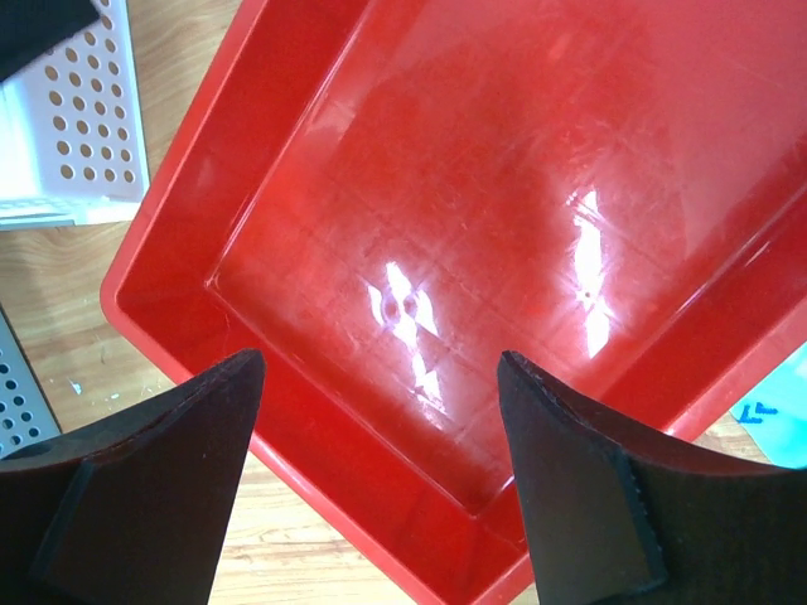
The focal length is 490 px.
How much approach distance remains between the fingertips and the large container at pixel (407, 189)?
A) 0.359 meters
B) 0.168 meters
B

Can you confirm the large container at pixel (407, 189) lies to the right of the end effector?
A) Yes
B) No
A

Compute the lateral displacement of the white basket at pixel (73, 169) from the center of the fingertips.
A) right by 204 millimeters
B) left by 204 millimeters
B

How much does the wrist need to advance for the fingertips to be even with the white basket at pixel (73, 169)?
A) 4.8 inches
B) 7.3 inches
B

